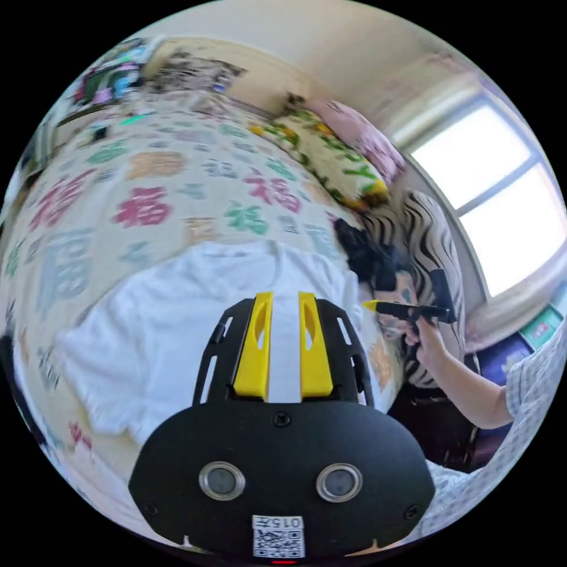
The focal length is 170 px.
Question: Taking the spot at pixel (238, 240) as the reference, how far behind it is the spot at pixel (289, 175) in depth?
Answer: Around 316 millimeters, I think.

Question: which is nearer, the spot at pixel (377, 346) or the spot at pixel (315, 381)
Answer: Looks like the spot at pixel (315, 381).

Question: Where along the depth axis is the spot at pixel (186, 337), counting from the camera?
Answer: Roughly 263 millimeters from the viewpoint.

